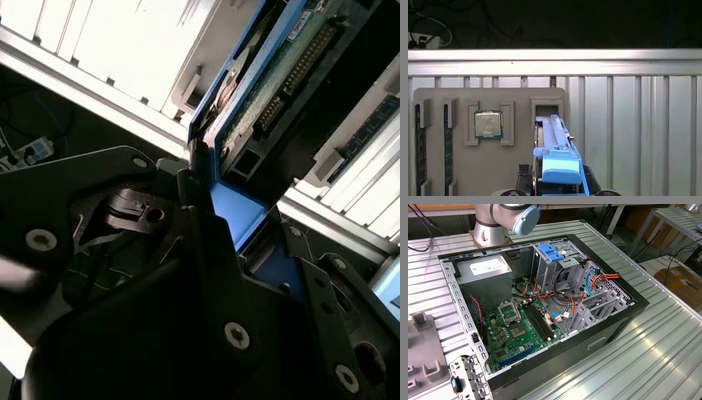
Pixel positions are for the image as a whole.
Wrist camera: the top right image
### how far between the processor @ (487, 124) and the grey holder plate @ (458, 177)
In mm, please.
My estimate is 87 mm.

### How wide must the gripper open to fit around the processor @ (487, 124) (mm)?
Around 35 mm across.

### Tell me the distance from the camera to the disk @ (562, 175). In mm, please.
Looks like 126 mm.

